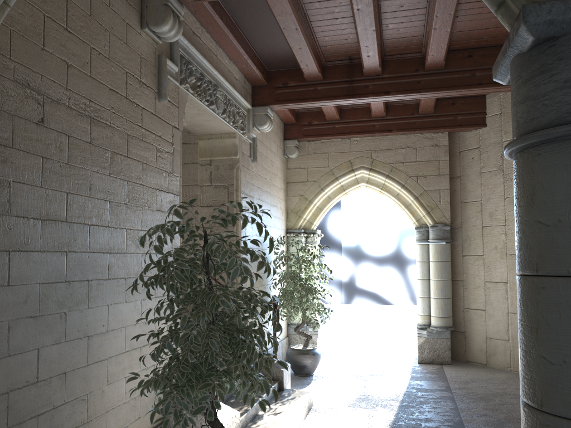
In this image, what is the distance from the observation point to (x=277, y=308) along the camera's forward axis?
15.9 ft

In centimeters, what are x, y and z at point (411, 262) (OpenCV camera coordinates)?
(208, 42, 814)

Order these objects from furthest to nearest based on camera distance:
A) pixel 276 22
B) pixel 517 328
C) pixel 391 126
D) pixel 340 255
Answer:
pixel 340 255, pixel 391 126, pixel 517 328, pixel 276 22

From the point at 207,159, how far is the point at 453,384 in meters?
3.44

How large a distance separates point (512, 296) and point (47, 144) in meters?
5.26

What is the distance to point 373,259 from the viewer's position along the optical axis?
8.28m

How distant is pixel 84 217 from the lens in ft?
7.85

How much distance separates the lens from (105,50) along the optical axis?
8.52 feet

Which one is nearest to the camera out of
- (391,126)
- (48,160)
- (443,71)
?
(48,160)

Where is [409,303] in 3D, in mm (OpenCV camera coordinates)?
(2040, 1093, 8122)

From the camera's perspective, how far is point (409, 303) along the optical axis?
8.12 m

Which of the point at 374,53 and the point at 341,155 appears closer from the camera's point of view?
the point at 374,53

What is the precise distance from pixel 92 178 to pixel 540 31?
2152mm

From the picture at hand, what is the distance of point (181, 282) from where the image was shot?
7.10 ft

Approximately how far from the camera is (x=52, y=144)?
2.18 metres

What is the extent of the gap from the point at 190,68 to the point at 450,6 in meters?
1.95

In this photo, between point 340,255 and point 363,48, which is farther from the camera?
point 340,255

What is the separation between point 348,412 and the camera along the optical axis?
426cm

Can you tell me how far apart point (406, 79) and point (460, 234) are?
239cm

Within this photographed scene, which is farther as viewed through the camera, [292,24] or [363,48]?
[363,48]

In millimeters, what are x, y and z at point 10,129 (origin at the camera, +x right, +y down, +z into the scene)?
(-1084, -426, 1946)

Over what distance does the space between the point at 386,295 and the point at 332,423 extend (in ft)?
14.6

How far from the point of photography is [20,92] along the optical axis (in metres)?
2.00
